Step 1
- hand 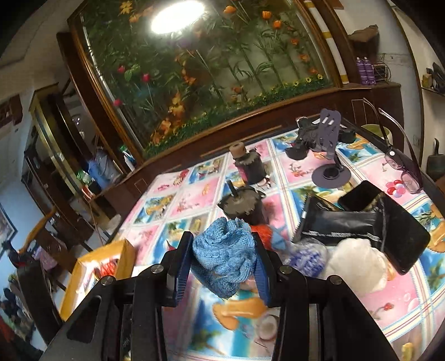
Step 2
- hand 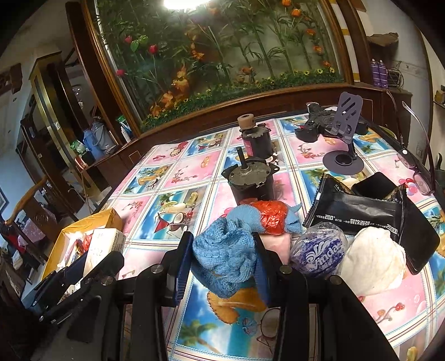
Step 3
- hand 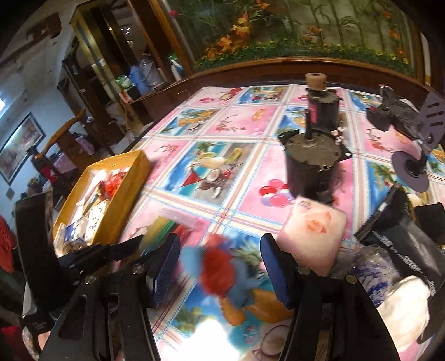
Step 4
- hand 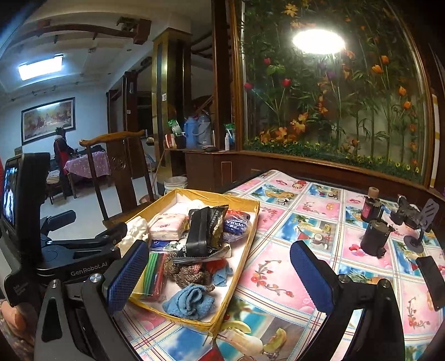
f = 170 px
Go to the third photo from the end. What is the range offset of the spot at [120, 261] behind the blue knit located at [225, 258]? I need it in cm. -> By about 2.9 cm.
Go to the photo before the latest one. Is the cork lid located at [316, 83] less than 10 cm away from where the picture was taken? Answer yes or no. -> no
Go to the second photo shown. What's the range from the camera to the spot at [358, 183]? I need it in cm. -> Estimated at 19.7 cm.
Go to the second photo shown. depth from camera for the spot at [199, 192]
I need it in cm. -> It's roughly 32.6 cm from the lens.
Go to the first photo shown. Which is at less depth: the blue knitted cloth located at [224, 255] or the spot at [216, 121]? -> The blue knitted cloth located at [224, 255].
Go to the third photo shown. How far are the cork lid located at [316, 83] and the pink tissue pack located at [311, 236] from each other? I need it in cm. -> They're about 22.2 cm apart.
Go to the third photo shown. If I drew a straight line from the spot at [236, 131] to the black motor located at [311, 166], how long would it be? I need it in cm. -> Approximately 21.0 cm.
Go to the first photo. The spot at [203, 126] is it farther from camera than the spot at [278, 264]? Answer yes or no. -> yes
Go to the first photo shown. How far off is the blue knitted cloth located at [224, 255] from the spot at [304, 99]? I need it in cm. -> That's roughly 126.9 cm.
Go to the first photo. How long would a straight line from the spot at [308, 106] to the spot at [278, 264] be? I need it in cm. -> Somewhere around 128.5 cm.
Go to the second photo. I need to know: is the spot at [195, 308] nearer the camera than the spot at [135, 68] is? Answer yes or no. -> yes
